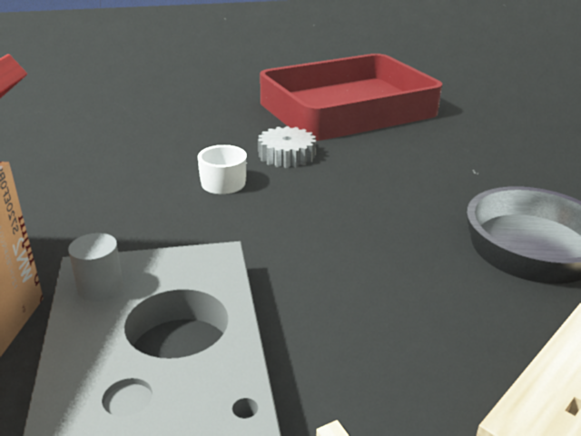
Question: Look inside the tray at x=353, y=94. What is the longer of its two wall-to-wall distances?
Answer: about 12.1 cm

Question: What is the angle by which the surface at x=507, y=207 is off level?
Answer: about 71°

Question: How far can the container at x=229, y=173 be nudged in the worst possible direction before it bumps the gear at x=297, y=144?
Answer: about 2.5 cm

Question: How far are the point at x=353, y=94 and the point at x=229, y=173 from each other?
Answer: about 19.9 cm

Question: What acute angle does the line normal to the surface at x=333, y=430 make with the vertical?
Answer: about 0°

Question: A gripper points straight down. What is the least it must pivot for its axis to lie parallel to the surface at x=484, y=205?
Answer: about 14°

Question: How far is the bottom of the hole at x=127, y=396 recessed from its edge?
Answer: about 0.3 cm

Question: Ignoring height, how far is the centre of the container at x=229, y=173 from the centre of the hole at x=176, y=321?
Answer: about 15.7 cm

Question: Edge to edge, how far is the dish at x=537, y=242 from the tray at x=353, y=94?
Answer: about 13.7 cm

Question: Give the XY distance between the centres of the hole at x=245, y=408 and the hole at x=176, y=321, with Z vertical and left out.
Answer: about 5.7 cm

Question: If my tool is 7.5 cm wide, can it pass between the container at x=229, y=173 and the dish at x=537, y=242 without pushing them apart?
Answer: yes

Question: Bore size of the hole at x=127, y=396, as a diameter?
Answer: about 1.8 cm

